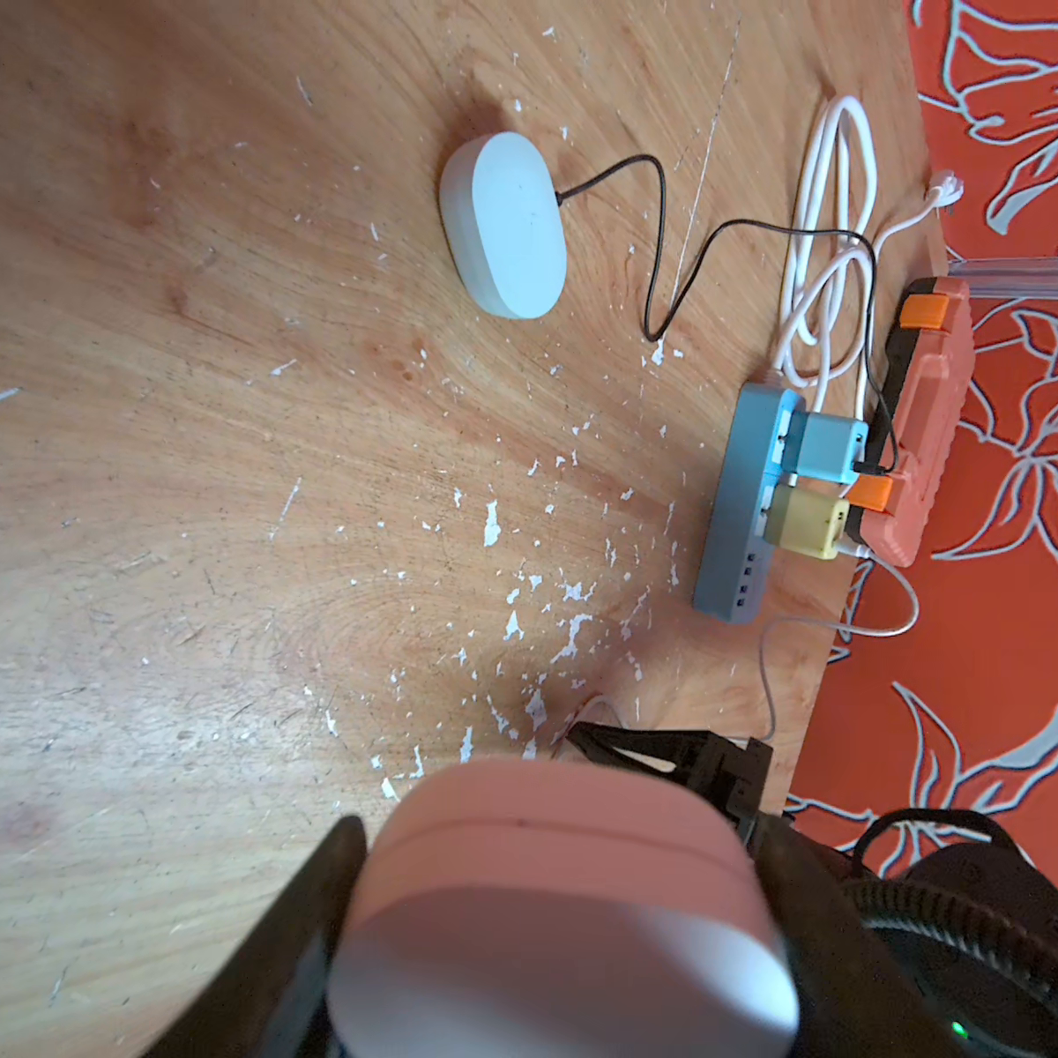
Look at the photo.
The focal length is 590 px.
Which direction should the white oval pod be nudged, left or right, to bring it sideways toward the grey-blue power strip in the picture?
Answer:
right
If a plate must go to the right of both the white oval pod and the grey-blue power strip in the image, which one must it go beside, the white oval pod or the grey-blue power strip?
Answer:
the grey-blue power strip
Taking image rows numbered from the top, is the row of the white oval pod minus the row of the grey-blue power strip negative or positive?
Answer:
negative
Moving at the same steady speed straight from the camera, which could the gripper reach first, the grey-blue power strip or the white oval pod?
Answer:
the white oval pod
